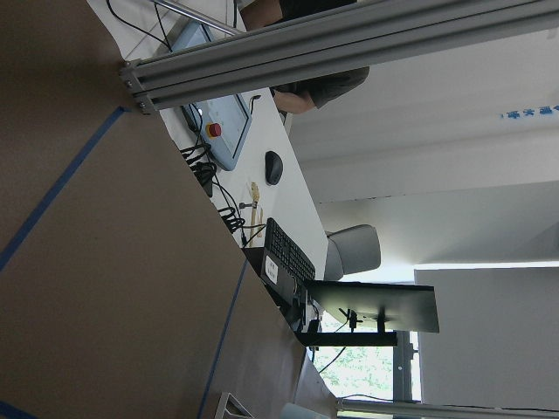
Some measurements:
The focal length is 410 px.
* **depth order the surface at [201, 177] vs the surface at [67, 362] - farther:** The surface at [201, 177]
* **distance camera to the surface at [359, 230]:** 2.31m
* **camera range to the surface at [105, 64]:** 0.50m
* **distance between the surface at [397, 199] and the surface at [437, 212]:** 0.25m
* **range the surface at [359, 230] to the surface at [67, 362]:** 2.00m
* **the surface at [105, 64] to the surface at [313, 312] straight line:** 1.21m
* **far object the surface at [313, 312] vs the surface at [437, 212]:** The surface at [437, 212]
